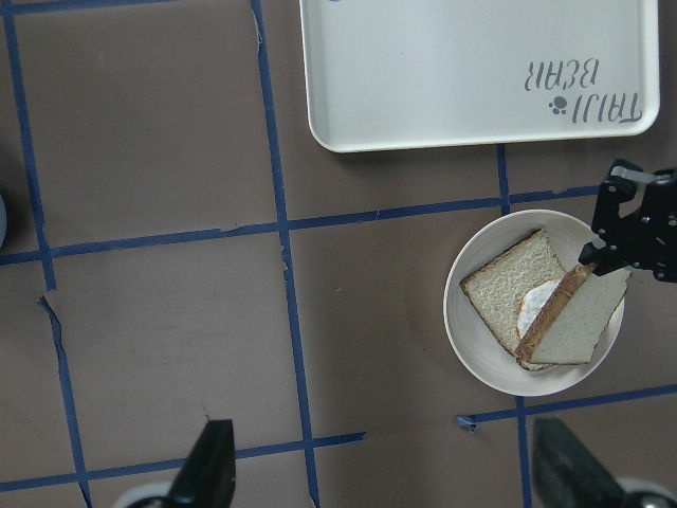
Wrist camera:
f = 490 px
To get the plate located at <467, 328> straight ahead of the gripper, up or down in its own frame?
down

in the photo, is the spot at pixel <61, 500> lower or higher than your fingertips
lower

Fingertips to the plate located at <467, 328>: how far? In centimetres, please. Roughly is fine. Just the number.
39

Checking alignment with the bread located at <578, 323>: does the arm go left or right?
right

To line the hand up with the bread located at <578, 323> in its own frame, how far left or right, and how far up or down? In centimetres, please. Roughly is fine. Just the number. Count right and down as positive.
(22, 4)

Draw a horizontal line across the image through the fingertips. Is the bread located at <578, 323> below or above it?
above

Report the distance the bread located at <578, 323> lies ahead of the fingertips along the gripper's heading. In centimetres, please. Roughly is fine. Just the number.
32

